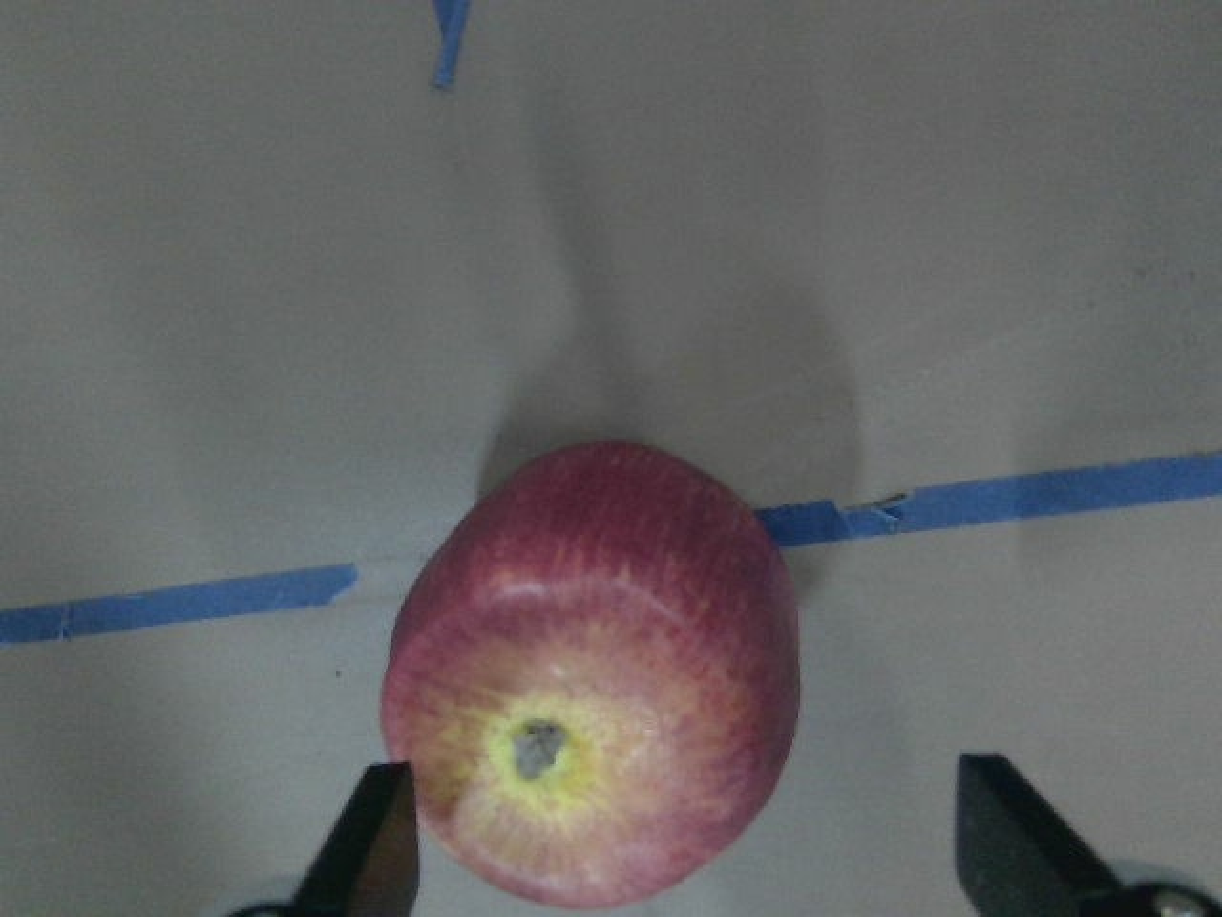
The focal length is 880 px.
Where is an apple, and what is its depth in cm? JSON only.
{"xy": [594, 671], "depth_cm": 13.3}
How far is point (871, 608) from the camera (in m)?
0.191
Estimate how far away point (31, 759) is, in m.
0.240
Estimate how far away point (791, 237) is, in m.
0.164
